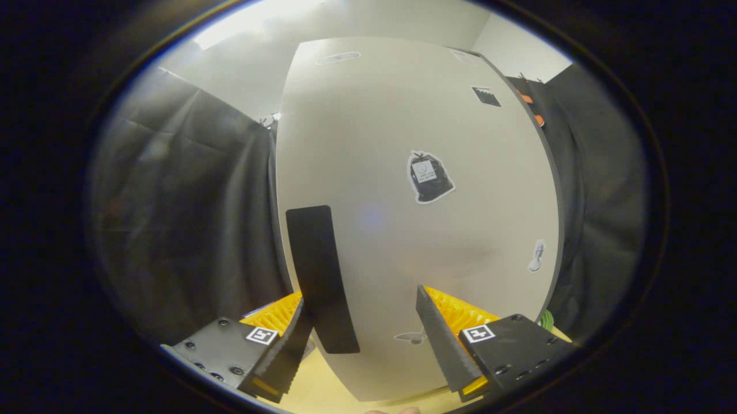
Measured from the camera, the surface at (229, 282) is 0.519 m away.
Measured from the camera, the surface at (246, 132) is 0.714 m away.
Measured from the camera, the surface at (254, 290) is 0.619 m away.
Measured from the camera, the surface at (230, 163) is 0.622 m away.
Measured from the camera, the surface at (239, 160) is 0.675 m away.
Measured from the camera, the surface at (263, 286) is 0.685 m away.
